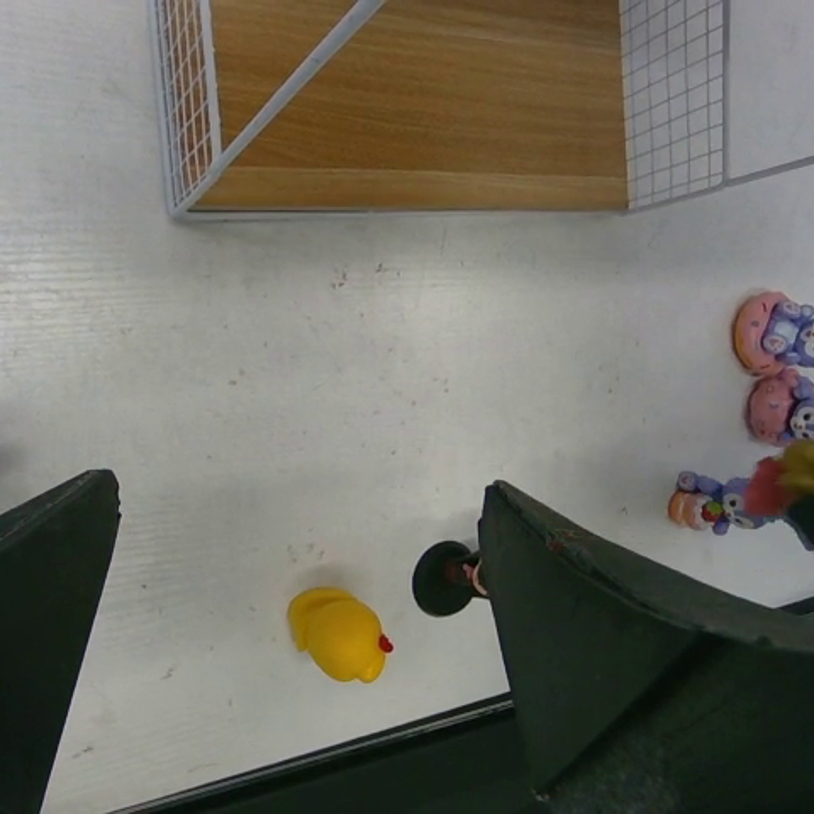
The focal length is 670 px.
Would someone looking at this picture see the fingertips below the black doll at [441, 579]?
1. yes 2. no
2

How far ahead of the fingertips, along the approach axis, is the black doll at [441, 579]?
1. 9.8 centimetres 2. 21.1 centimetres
1

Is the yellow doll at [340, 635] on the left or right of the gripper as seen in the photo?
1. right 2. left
1

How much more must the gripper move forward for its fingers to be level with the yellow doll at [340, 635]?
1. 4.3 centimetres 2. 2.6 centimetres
1

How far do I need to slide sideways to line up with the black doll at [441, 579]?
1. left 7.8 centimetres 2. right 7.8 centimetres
2

